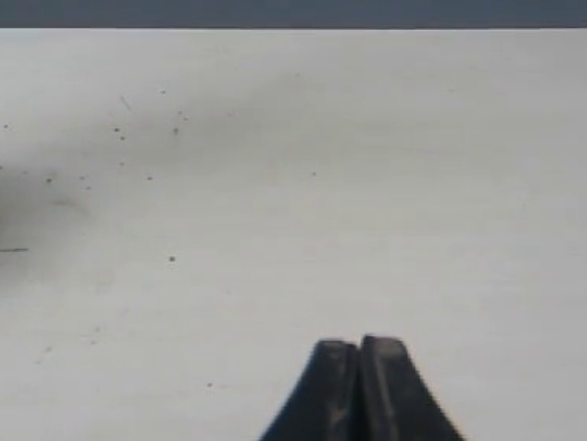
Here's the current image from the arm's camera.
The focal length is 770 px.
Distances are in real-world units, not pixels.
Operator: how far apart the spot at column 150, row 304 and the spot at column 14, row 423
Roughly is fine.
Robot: About 0.08 m.
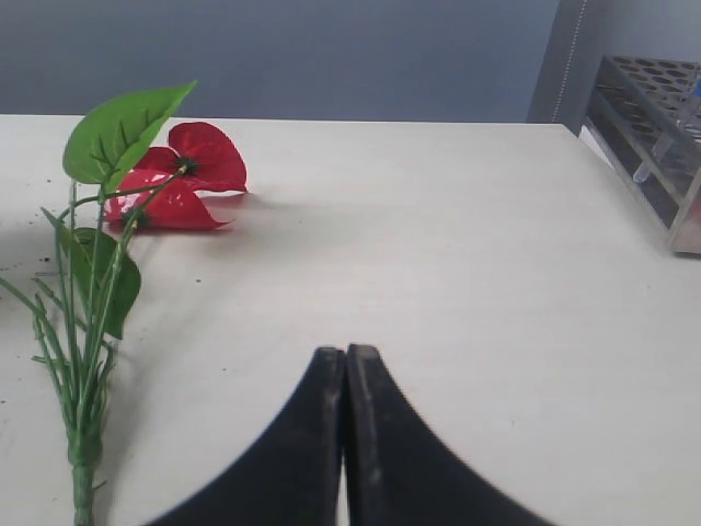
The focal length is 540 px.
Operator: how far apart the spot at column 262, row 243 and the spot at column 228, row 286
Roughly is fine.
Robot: About 0.06 m.
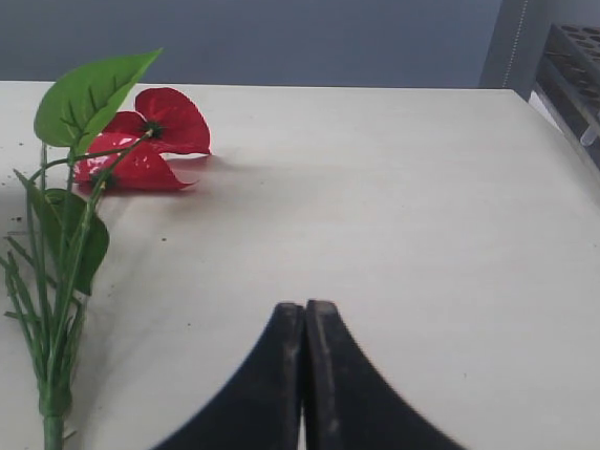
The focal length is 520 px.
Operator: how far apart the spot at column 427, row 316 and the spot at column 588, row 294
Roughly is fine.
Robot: About 0.13 m.
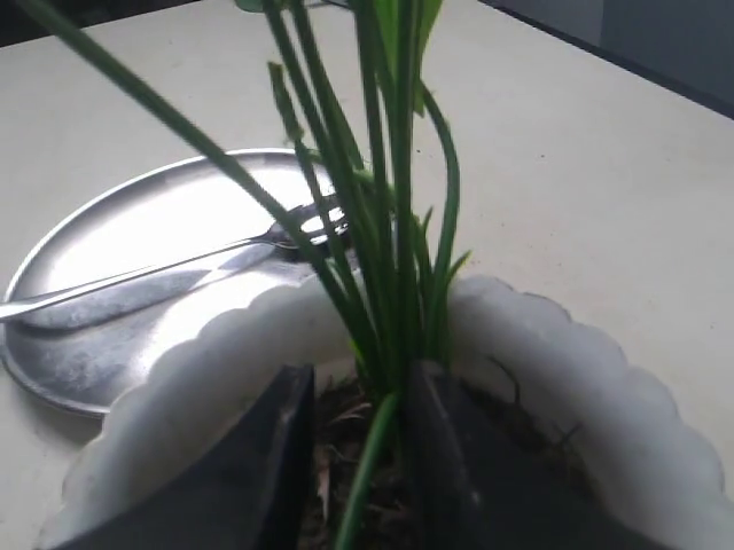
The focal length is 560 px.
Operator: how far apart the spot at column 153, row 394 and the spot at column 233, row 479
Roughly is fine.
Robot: About 0.07 m.
